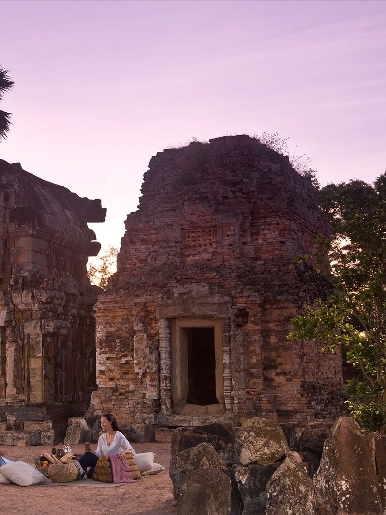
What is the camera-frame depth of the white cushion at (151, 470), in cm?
1075.0
